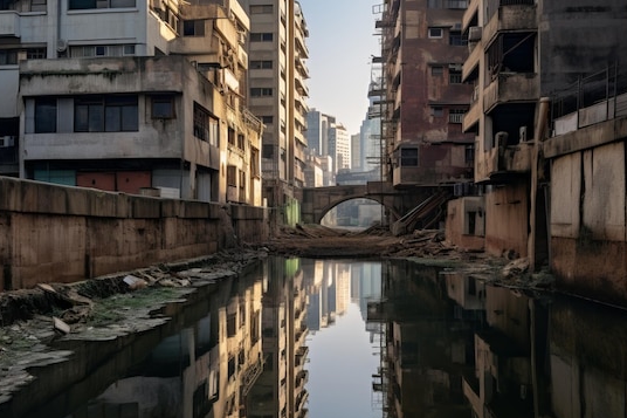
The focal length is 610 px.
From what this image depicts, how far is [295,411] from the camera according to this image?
22.2 ft

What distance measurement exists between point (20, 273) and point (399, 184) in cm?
4131

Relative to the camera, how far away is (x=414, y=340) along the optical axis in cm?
1042

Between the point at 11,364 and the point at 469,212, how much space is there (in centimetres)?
2635

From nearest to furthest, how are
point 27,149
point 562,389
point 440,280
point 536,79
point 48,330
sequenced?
point 562,389 → point 48,330 → point 440,280 → point 536,79 → point 27,149

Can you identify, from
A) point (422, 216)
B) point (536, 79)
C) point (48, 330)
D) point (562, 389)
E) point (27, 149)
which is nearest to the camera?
point (562, 389)

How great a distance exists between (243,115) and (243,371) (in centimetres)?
3981

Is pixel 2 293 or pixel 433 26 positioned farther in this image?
pixel 433 26

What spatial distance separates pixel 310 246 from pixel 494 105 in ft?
57.7

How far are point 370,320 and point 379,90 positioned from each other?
53.9 meters

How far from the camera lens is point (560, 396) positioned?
281 inches

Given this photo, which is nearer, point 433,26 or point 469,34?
point 469,34

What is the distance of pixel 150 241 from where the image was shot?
1860cm

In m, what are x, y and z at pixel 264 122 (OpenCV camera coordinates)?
(-5.56, -9.92, 70.28)

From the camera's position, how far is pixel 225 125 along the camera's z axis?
126 feet

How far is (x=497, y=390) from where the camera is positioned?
7.38m

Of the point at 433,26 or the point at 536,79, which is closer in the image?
the point at 536,79

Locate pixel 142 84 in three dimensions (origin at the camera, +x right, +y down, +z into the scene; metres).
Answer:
(-7.98, -5.78, 28.57)

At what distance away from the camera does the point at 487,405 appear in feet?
22.3

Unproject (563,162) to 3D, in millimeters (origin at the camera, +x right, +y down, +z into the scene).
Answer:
(6847, -1283, 16823)

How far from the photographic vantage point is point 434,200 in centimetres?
4719

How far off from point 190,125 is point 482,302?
19197 millimetres

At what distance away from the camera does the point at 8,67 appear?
34.3m
